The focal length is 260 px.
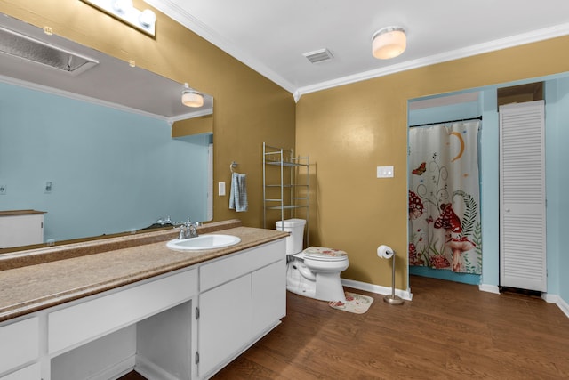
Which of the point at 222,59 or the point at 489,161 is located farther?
the point at 489,161

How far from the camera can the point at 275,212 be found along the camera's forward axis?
9.43 ft

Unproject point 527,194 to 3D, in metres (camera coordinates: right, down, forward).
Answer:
(2.48, 0.05, 2.63)

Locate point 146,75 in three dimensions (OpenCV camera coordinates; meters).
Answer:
(-0.89, -0.74, 1.67)

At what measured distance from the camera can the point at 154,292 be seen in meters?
1.15

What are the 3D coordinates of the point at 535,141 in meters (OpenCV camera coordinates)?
(2.52, -0.48, 2.59)

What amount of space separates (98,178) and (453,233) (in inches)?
139

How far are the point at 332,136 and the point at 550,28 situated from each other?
1.92 m

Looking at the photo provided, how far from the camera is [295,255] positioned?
8.87 ft

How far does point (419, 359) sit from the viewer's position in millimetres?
1671

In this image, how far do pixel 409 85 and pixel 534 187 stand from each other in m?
1.63

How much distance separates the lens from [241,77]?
2406 millimetres

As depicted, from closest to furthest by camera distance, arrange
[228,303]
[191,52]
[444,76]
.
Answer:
[228,303] → [191,52] → [444,76]

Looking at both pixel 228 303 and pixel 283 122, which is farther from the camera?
pixel 283 122

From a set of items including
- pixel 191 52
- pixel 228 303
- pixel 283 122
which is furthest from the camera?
pixel 283 122

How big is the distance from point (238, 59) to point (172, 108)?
902 mm

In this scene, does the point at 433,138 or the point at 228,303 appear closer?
the point at 228,303

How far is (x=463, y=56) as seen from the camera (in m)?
2.34

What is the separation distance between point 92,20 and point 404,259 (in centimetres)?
305

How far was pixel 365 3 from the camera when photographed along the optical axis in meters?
1.76

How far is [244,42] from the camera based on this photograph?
224 cm

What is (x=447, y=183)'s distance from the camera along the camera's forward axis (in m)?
3.15

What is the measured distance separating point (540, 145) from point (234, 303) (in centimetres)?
323
